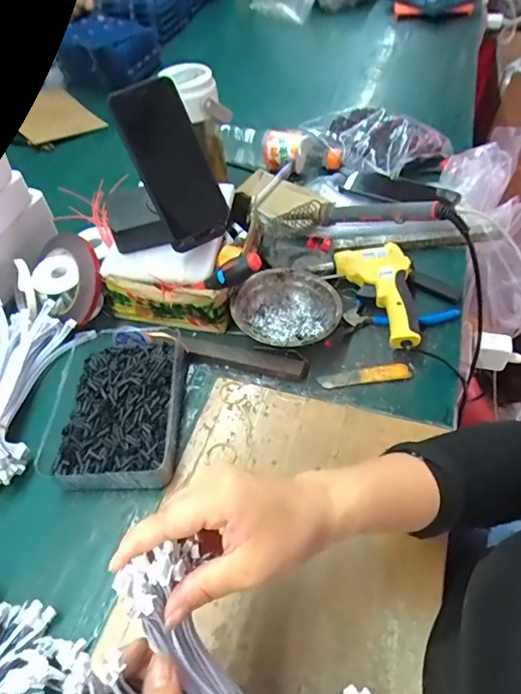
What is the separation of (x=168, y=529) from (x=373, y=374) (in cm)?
32.3

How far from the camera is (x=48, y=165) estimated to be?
96.1cm

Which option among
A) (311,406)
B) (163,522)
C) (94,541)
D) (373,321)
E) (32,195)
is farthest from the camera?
(32,195)

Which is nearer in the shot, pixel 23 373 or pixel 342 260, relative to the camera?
pixel 23 373

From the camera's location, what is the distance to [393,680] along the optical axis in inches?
13.87

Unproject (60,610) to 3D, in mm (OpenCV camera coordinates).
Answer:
(-173, 227, 401)

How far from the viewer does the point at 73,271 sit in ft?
1.95

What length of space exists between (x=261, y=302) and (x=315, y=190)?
0.775 feet

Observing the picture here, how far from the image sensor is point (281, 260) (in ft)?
2.14

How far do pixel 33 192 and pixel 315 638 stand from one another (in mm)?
641

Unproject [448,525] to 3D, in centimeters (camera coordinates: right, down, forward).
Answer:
(14.2, 13.4, 35.1)

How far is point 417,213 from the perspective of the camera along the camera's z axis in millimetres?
472

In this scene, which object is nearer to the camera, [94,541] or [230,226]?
[94,541]

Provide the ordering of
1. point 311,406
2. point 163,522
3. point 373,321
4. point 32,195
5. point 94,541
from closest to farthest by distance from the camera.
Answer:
point 163,522
point 94,541
point 311,406
point 373,321
point 32,195

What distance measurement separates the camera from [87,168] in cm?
96.1

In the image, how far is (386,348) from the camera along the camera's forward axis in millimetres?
551

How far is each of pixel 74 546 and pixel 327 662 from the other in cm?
24.6

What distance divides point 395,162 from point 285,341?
0.40 m

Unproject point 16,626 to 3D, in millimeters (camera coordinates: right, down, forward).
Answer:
(-202, 231, 385)

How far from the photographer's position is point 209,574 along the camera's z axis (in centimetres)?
27.0

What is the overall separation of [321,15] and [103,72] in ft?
2.29

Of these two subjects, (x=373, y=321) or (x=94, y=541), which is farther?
(x=373, y=321)

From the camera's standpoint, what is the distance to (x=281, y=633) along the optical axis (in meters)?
0.38
